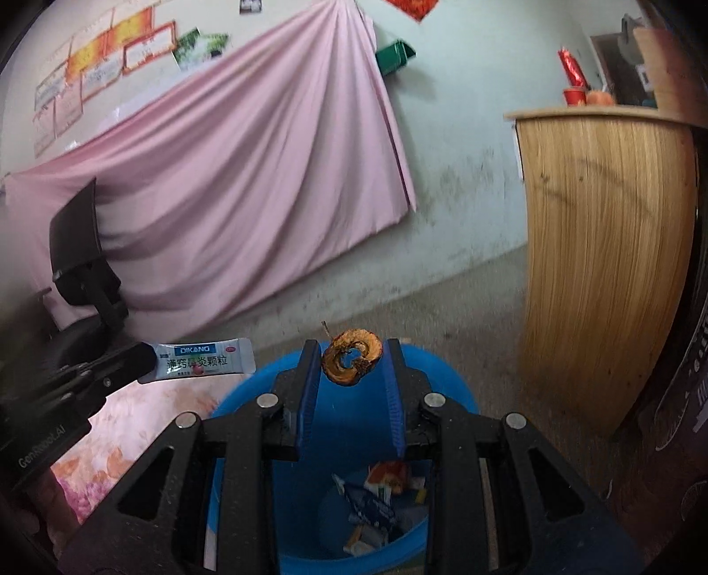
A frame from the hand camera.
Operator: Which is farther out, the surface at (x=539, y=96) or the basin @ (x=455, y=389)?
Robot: surface at (x=539, y=96)
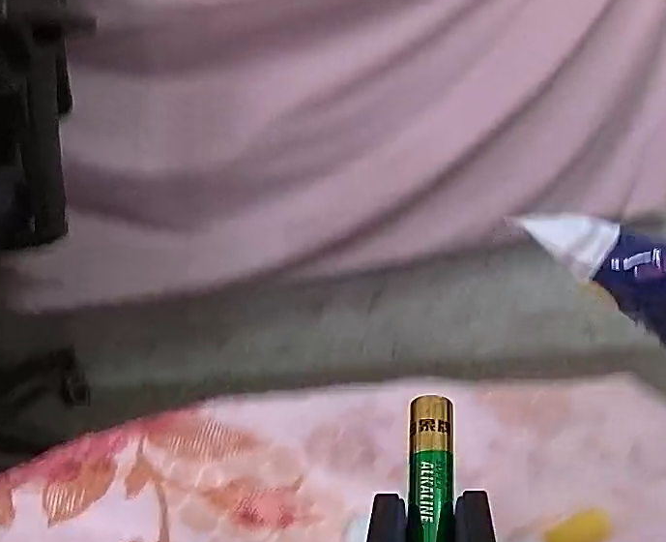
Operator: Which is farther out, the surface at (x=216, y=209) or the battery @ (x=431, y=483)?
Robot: surface at (x=216, y=209)
